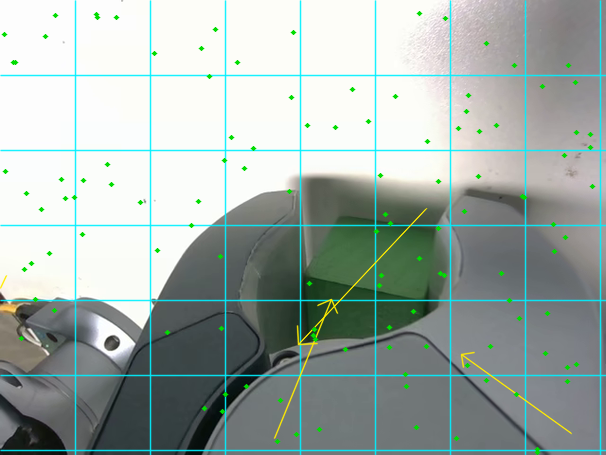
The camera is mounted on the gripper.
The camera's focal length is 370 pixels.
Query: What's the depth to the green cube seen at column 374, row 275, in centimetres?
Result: 12
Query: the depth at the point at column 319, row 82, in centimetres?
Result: 13
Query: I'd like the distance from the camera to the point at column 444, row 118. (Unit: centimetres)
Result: 12
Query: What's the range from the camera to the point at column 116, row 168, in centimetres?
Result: 20
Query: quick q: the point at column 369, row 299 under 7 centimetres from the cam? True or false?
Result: False
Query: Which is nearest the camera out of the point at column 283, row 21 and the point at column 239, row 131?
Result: point at column 283, row 21
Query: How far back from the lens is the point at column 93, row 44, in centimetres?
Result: 16
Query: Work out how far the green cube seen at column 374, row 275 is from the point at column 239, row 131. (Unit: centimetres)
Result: 8
